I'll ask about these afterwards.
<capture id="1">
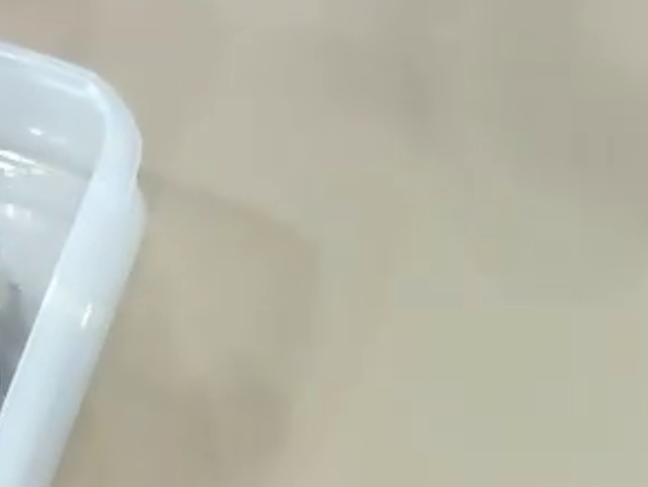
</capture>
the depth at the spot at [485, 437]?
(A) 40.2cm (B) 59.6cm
(A) 40.2cm

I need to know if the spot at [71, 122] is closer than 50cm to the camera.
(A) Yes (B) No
(A) Yes

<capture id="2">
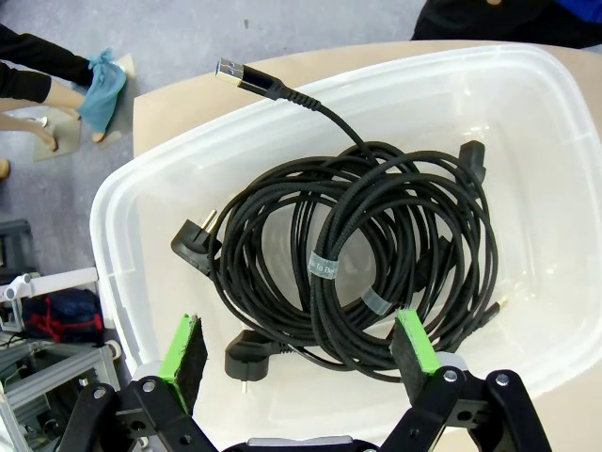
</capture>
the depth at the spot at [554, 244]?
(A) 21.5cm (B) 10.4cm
(A) 21.5cm

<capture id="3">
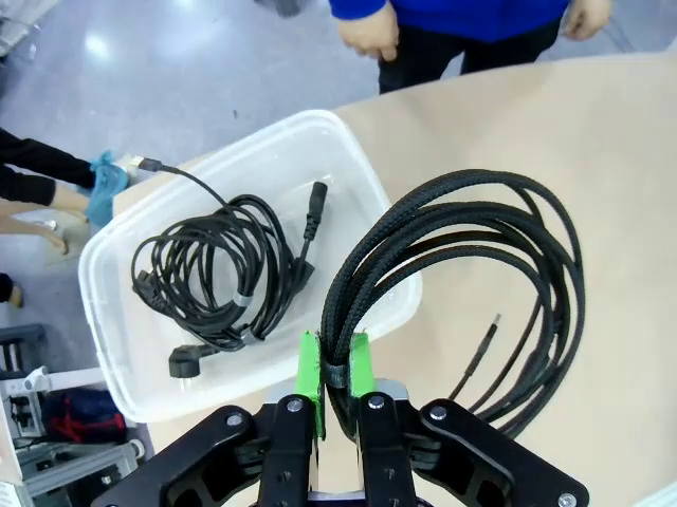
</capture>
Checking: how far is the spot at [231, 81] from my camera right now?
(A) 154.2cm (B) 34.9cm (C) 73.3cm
(A) 154.2cm

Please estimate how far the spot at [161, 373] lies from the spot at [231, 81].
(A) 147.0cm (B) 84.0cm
(A) 147.0cm

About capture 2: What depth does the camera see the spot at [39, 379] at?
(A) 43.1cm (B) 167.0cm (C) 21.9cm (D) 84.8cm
(D) 84.8cm

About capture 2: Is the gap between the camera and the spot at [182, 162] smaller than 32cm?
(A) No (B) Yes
(B) Yes

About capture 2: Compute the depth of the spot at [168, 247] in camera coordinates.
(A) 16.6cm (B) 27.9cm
(B) 27.9cm

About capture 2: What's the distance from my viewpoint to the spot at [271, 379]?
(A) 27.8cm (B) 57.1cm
(A) 27.8cm

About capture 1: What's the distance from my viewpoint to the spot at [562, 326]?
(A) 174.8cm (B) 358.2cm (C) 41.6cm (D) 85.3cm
(C) 41.6cm

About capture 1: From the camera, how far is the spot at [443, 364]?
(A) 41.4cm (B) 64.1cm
(A) 41.4cm

